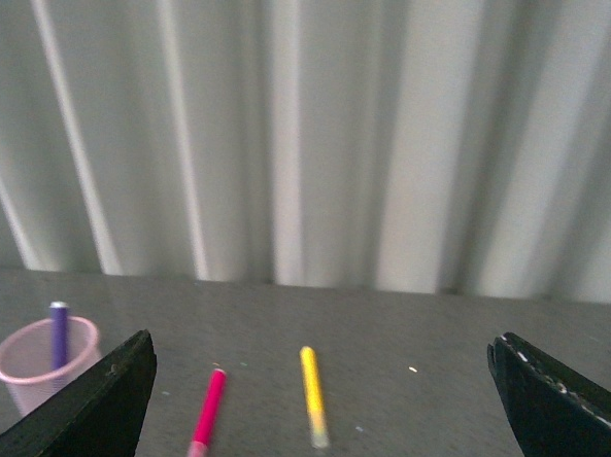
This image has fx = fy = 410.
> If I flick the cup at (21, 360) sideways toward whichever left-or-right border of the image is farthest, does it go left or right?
Right.
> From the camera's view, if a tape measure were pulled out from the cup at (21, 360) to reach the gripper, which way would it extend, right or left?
Right.
